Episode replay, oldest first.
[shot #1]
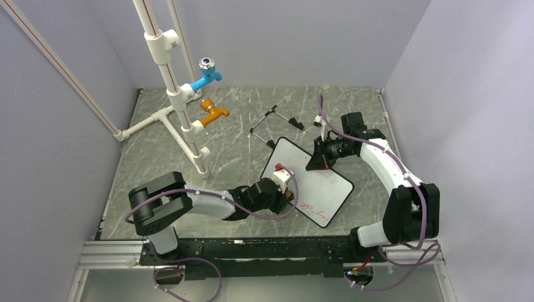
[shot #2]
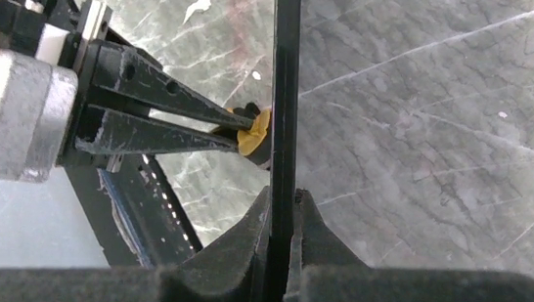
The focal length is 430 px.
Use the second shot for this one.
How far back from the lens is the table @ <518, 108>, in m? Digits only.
0.216
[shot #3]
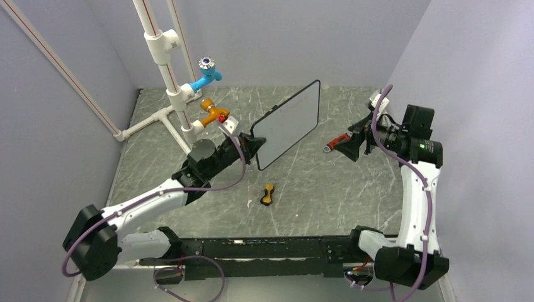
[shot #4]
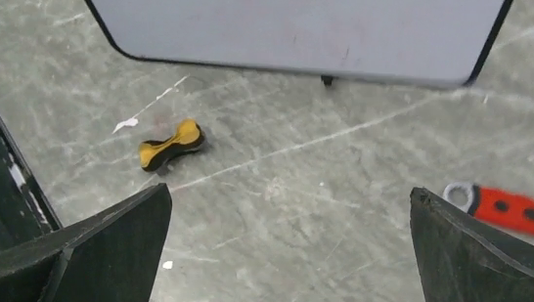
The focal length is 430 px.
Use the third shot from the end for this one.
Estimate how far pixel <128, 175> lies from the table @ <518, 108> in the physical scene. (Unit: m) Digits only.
0.337
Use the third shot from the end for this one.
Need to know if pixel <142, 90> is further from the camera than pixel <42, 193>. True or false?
False.
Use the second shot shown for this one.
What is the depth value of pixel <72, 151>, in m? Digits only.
0.202
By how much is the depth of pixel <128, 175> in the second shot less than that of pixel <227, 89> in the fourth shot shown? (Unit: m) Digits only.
0.092
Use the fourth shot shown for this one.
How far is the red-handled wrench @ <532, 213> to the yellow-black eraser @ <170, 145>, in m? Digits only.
0.373
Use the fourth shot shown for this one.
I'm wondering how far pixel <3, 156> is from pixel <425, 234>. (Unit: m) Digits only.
0.552
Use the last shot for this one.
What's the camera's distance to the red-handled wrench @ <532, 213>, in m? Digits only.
0.384
